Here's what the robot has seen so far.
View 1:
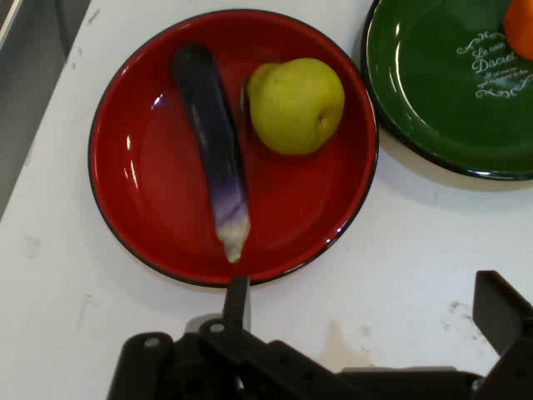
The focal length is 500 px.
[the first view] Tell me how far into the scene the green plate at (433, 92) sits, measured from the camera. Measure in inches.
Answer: 17.1 inches
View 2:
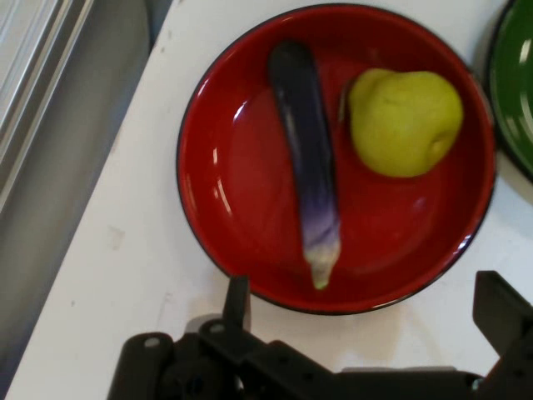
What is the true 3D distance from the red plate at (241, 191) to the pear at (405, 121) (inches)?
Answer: 6.0 inches
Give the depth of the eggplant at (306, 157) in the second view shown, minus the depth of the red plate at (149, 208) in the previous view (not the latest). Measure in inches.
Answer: -2.3 inches
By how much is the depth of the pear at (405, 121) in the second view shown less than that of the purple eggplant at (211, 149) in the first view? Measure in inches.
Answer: 3.0 inches
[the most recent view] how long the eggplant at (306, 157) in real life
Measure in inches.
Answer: 7.3 inches
